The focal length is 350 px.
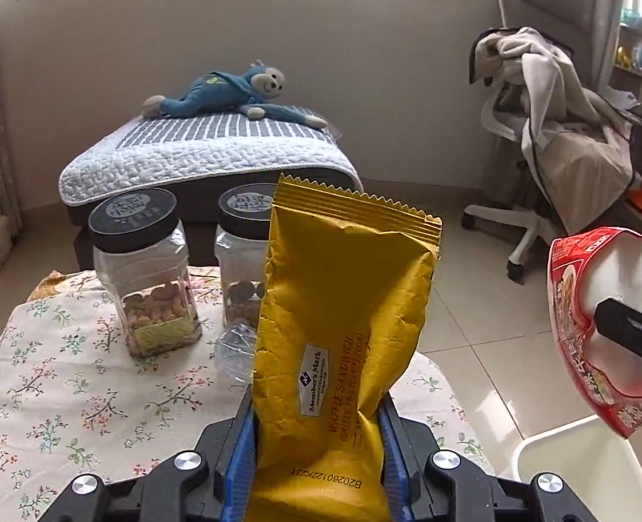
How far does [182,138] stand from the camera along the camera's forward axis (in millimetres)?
620

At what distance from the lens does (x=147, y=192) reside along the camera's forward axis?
0.331 m

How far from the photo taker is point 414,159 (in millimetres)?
1311

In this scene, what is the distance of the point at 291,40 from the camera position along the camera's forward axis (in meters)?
0.971

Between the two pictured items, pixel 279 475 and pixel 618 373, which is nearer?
pixel 279 475

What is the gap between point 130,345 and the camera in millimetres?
346

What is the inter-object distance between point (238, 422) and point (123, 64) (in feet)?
3.930

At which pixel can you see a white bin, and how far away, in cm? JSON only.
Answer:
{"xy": [593, 490], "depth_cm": 31.0}

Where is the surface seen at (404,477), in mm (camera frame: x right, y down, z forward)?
(20, 49, 68)

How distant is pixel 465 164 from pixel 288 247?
57.15 inches

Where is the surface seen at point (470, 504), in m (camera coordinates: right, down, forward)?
(0.032, 0.049, 0.055)

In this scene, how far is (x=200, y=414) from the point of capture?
308 millimetres

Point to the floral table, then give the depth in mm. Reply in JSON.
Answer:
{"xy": [56, 422], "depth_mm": 264}

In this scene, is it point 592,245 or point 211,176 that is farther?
point 211,176

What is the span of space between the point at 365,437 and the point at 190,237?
1.960 feet

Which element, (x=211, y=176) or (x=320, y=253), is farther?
(x=211, y=176)

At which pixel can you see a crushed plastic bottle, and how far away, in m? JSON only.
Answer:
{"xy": [236, 347], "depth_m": 0.339}

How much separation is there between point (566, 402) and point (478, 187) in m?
1.033

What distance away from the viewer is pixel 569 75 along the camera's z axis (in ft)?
2.411

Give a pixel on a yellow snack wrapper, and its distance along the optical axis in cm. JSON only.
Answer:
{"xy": [342, 342], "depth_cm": 10.9}

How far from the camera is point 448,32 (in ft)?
3.363
